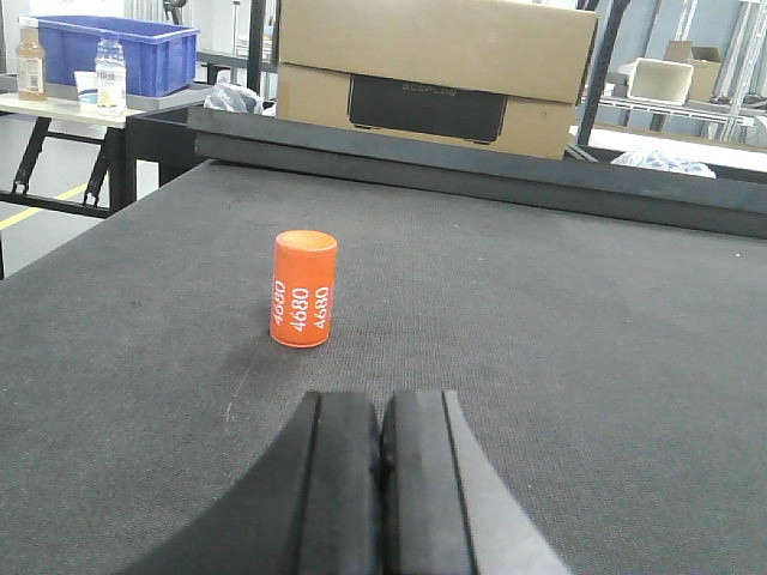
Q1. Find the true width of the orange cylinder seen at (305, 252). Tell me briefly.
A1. Just about 4.3 centimetres.

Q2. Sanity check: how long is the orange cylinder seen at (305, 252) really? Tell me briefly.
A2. About 8.7 centimetres.

